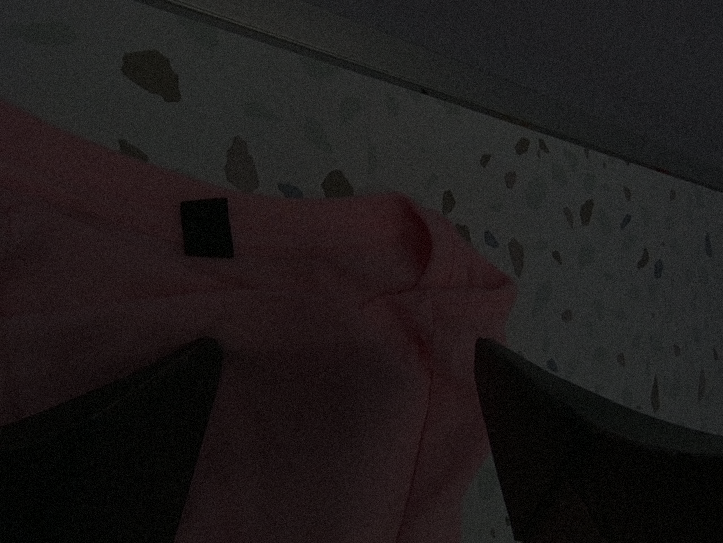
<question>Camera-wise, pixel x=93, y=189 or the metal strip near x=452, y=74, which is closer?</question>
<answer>pixel x=93, y=189</answer>
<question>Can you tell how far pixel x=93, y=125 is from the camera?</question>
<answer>13.4 cm</answer>
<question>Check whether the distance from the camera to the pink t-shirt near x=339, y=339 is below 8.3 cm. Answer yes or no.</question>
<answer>no</answer>
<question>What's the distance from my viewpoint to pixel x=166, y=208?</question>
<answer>14.0 cm</answer>
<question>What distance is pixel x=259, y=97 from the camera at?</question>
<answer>16.3 cm</answer>
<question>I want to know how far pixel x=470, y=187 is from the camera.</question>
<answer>21.9 cm</answer>
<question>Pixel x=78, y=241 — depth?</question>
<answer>12.8 cm</answer>
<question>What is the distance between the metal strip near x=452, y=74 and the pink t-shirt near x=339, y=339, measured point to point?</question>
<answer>14.7 cm</answer>
